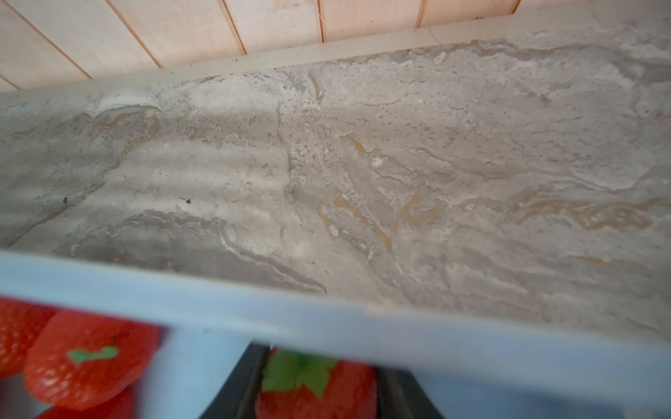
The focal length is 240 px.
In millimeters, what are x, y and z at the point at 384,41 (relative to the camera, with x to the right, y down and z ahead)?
(42, -104, 157)

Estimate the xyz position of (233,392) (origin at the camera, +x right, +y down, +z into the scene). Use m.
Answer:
(-0.025, 0.049, 0.066)

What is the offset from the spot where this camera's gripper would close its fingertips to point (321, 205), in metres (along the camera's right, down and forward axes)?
(-0.001, -0.051, 0.028)

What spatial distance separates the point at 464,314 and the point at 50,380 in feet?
0.51

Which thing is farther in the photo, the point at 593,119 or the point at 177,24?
the point at 177,24

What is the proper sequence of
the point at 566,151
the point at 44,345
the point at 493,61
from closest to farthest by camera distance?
the point at 44,345
the point at 566,151
the point at 493,61

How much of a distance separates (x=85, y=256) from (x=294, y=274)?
0.12 metres

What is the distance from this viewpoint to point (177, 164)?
14.6cm

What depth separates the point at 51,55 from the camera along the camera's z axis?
19.7cm

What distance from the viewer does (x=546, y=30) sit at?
0.451ft

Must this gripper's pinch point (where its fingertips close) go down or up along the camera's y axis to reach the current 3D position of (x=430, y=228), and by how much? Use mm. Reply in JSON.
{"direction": "up", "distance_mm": 41}

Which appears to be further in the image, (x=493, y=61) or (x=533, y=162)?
(x=493, y=61)

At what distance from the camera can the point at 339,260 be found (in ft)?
0.37

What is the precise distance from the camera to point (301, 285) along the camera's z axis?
0.11 meters

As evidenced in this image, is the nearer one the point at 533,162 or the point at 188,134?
the point at 533,162

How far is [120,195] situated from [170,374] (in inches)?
4.07

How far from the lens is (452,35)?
0.485ft

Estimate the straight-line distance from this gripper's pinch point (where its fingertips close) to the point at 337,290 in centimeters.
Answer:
2.0

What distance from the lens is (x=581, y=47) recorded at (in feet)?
0.43

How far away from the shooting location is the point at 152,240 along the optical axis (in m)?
0.13

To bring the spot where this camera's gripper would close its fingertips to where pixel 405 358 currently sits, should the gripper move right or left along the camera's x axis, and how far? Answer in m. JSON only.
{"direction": "right", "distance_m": 0.033}

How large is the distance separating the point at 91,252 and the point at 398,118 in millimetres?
190

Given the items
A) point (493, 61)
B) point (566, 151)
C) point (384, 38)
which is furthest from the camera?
point (384, 38)

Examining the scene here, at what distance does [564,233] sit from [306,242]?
115 mm

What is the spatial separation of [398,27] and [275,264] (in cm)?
17.6

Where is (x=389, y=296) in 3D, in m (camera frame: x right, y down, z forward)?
(0.030, 0.037, 0.103)

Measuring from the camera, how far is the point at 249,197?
131 millimetres
